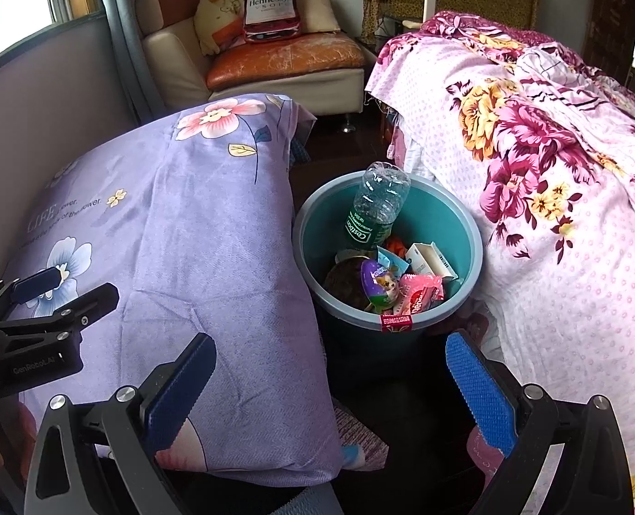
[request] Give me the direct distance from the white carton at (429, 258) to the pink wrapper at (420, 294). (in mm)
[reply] 52
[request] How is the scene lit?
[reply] Daylight seems to come from a window at the upper left, leaving the floor quite dark.
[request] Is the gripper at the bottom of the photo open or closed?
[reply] The gripper is open, with its two jaws spread wide apart.
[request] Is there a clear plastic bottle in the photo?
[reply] Yes, there is.
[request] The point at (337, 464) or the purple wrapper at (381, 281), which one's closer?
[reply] point at (337, 464)
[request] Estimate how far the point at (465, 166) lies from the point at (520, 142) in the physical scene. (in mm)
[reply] 118
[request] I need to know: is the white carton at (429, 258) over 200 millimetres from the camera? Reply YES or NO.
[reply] YES
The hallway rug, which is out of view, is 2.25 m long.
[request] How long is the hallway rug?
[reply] The hallway rug is 2.25 m long.
